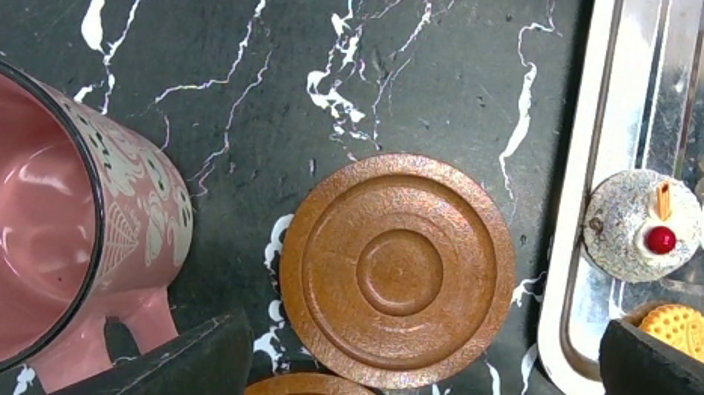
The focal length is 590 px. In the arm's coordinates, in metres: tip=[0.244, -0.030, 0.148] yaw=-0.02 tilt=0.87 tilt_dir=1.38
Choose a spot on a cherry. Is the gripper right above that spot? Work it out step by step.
Cherry: pixel (659, 241)
Spot straight below the gripper: (371, 289)
Offset right in the picture ≈ 0.125 m
Offset up in the picture ≈ 0.022 m
Picture right, in the arm's axes = (cos(yaw), sin(yaw)) = (cos(-0.02), sin(-0.02)) = (1.000, -0.020)
Picture up, in the arm's axes = (-sin(yaw), cos(yaw)) = (0.020, 1.000)
Move = offset right × picture right + offset up × picture up = 0.125 × (1.000, -0.020) + 0.022 × (0.020, 1.000) = (0.125, 0.019) m
Target = tip + move = (0.244, -0.030) + (0.125, 0.019) = (0.369, -0.011) m
Distance to move = √(0.125² + 0.019²) = 0.126 m
Lined up (within 0.02 m)? 0.126 ≥ 0.02, so no
